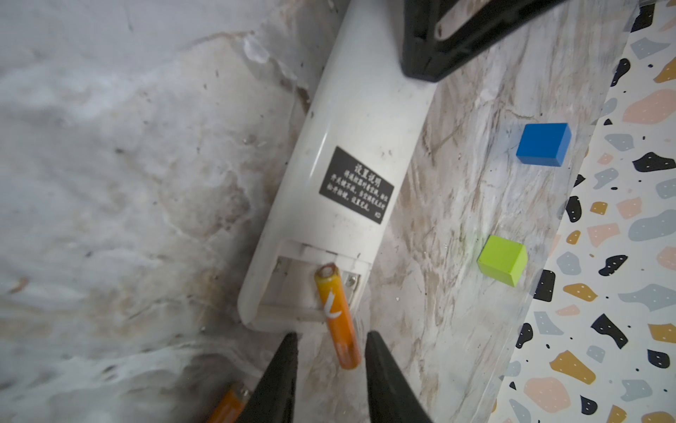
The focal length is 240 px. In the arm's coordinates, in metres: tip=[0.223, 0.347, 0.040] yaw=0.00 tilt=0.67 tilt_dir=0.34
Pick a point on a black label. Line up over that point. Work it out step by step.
Black label: pixel (353, 185)
Where the gripper would land: (328, 344)
Gap right in the picture ≈ 0.014 m
Gap up in the picture ≈ 0.058 m
Picture right, in the arm's axes = (cos(yaw), sin(yaw)) = (cos(0.00), sin(0.00)) = (1.000, 0.000)
Picture up, in the arm's axes = (-sin(yaw), cos(yaw)) = (0.000, 1.000)
Move = gap right * picture right + gap up * picture up = 0.014 * (1.000, 0.000) + 0.058 * (0.000, 1.000) = (0.014, 0.058) m
New position = tip + move = (0.223, 0.347) + (0.014, 0.058) = (0.237, 0.405) m
Length of the move = sqrt(0.014^2 + 0.058^2) = 0.060 m
Lined up before moving (within 0.02 m)? 0.060 >= 0.02, so no
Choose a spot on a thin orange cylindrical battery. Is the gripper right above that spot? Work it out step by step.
Thin orange cylindrical battery: pixel (327, 276)
Where the gripper would land: (328, 344)
Gap right in the picture ≈ 0.001 m
Gap up in the picture ≈ 0.027 m
Picture right, in the arm's axes = (cos(yaw), sin(yaw)) = (cos(0.00), sin(0.00)) = (1.000, 0.000)
Picture up, in the arm's axes = (-sin(yaw), cos(yaw)) = (0.000, 1.000)
Move = gap right * picture right + gap up * picture up = 0.001 * (1.000, 0.000) + 0.027 * (0.000, 1.000) = (0.001, 0.027) m
New position = tip + move = (0.223, 0.347) + (0.001, 0.027) = (0.224, 0.374) m
Length of the move = sqrt(0.001^2 + 0.027^2) = 0.027 m
Lined up (within 0.02 m)? 0.027 >= 0.02, so no
